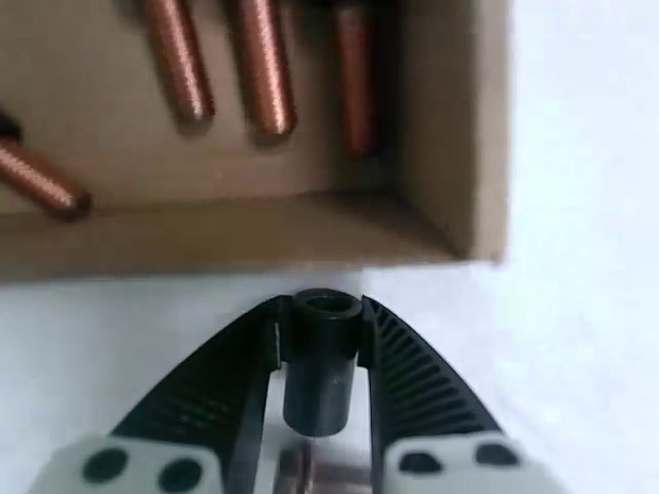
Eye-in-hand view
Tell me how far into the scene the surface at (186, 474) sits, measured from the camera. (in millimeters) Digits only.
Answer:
73
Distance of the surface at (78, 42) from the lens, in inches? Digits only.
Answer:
4.1
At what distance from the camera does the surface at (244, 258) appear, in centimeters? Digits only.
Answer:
7.4
